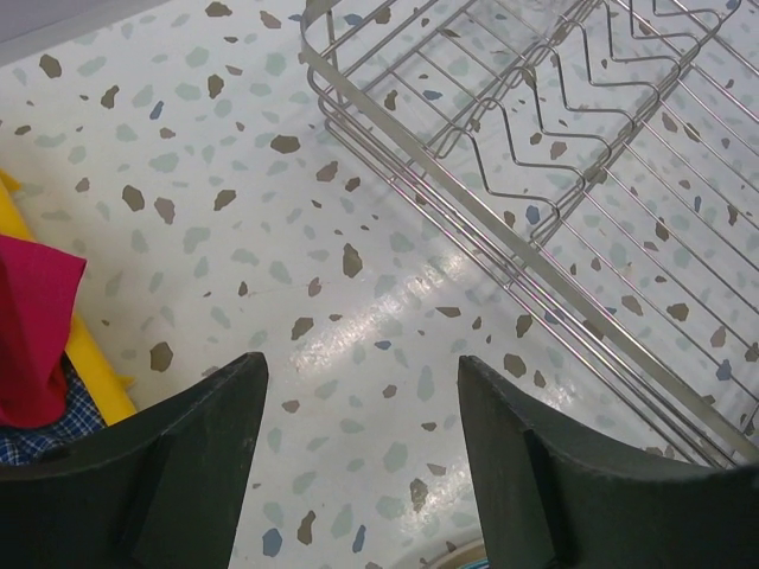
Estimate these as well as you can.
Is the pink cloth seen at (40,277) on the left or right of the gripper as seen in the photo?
Left

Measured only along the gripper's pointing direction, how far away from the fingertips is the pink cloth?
7.2cm

